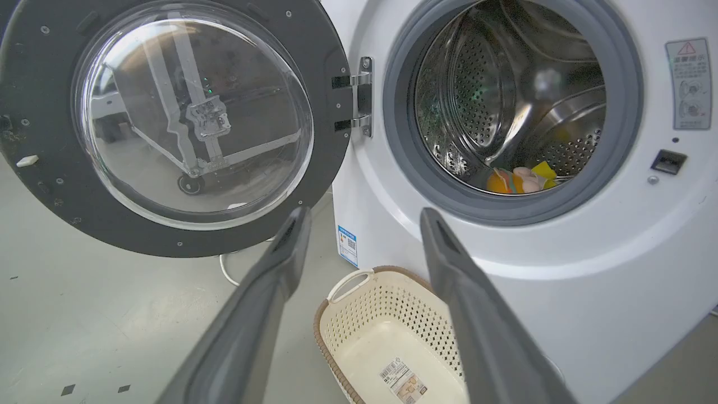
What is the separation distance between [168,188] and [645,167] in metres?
0.569

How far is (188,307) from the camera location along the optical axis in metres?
0.708

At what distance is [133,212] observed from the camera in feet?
1.274

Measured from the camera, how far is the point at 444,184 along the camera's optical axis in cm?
50.1

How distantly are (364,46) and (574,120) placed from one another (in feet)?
1.659

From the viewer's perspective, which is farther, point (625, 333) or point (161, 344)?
point (161, 344)

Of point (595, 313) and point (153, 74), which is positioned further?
point (595, 313)

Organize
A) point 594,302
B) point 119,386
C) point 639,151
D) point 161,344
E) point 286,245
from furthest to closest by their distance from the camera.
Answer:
1. point 161,344
2. point 119,386
3. point 594,302
4. point 639,151
5. point 286,245

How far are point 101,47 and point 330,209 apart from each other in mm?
810

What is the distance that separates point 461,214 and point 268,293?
0.445 metres

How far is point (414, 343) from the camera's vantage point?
605 mm

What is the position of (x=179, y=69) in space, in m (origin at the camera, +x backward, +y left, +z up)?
(-0.323, 0.215, 0.158)

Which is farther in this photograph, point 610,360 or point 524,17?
point 524,17

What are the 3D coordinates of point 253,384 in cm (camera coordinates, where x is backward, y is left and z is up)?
(-6.1, 2.4, -4.1)

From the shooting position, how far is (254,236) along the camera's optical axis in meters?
0.506

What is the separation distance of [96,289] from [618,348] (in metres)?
1.176

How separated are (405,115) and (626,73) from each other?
30.1cm

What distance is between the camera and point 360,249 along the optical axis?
70.3cm

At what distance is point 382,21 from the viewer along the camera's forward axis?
0.428 m

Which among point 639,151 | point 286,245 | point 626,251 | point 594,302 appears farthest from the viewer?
point 594,302

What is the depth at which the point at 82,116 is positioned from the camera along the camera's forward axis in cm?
31.1

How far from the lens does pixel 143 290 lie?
75.2 centimetres

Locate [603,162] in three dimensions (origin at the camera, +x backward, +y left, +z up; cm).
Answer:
(-30.0, -27.7, 4.3)
